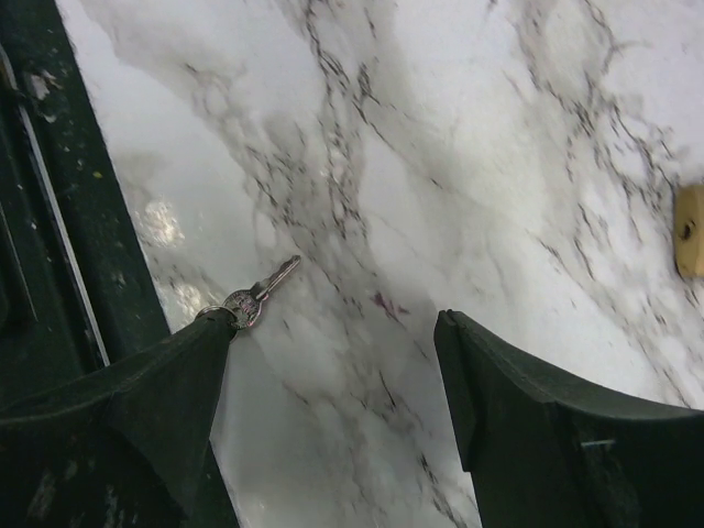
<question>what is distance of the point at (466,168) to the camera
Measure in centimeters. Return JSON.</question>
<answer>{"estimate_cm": 17.0}</answer>
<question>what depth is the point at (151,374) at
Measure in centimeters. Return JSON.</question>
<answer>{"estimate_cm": 9.2}</answer>
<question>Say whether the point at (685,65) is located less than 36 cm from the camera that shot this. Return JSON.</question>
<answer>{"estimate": true}</answer>
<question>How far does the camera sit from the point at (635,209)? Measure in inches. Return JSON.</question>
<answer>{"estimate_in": 6.8}</answer>
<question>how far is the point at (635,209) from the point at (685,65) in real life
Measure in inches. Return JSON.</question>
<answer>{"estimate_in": 2.8}</answer>
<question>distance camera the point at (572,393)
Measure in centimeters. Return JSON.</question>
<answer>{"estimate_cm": 7.8}</answer>
